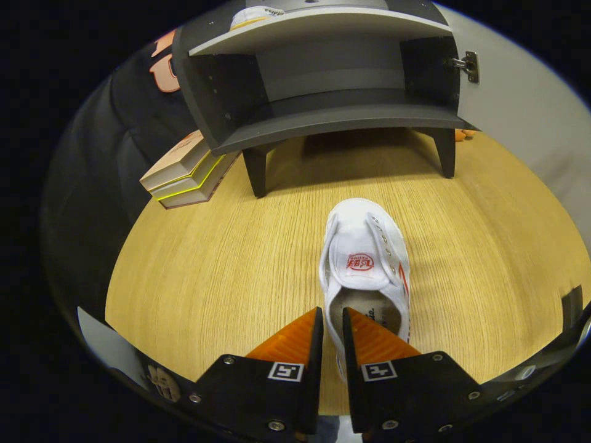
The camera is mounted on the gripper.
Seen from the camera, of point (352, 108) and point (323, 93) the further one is point (323, 93).
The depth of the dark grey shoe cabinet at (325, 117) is 21.8 cm.
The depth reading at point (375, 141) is 38.2 cm.
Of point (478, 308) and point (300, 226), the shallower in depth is point (478, 308).
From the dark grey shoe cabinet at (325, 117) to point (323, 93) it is 21.7 cm.
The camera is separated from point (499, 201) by 19.4 cm.
